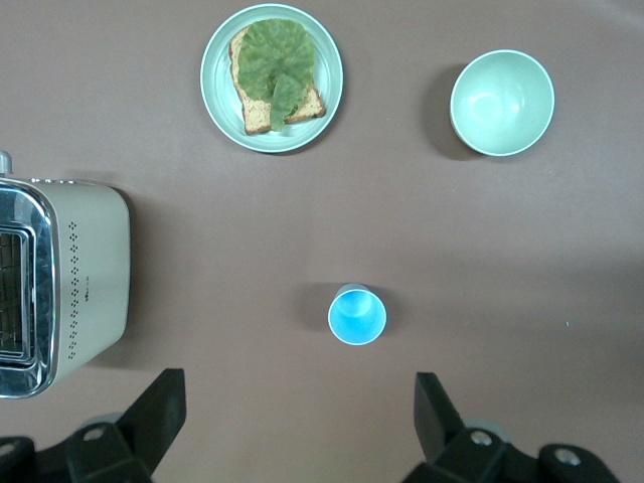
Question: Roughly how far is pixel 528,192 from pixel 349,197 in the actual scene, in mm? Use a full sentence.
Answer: Taking depth into account, pixel 528,192 and pixel 349,197 are 266 millimeters apart.

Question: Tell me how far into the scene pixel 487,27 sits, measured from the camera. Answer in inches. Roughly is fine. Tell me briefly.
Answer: Pixel 487,27 lies at roughly 22 inches from the camera.

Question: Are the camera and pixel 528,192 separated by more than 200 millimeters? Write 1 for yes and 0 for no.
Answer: 1

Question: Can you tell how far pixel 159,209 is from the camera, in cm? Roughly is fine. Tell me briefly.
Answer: Looking through the camera, pixel 159,209 is about 59 centimeters away.

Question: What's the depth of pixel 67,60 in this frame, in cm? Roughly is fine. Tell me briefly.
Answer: Measured from the camera, pixel 67,60 is 57 centimeters away.

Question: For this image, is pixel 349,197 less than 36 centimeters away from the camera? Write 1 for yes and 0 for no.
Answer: 0

